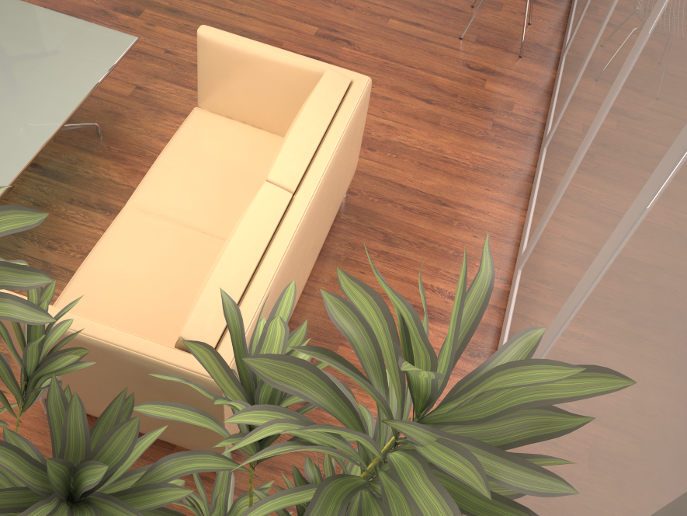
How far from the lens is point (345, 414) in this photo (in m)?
1.25

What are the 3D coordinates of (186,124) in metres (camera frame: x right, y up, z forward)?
(-0.78, 0.66, 3.51)

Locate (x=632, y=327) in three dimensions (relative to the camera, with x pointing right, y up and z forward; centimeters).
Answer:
(68, -16, 161)

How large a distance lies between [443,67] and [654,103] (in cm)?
284

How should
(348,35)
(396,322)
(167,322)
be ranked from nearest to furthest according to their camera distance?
(167,322), (396,322), (348,35)

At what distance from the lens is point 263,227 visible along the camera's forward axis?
2.60 meters

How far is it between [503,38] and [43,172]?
3.30 meters

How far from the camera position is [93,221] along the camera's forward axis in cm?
358

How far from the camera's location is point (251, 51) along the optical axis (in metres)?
3.34

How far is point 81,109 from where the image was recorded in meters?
4.09

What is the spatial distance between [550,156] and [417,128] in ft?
2.91

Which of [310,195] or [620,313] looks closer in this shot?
[620,313]

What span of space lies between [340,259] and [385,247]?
0.88ft

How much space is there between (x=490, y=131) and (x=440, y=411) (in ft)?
11.8

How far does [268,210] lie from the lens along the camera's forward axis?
265 centimetres

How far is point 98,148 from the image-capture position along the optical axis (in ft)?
12.9

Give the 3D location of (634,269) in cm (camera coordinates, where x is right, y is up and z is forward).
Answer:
(74, -3, 175)

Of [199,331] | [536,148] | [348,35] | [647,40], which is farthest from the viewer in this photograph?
[348,35]

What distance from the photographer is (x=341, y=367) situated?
3.38 feet

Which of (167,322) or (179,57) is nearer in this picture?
(167,322)

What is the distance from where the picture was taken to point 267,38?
477 cm

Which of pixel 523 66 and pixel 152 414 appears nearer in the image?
pixel 152 414

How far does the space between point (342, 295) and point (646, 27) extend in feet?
5.75
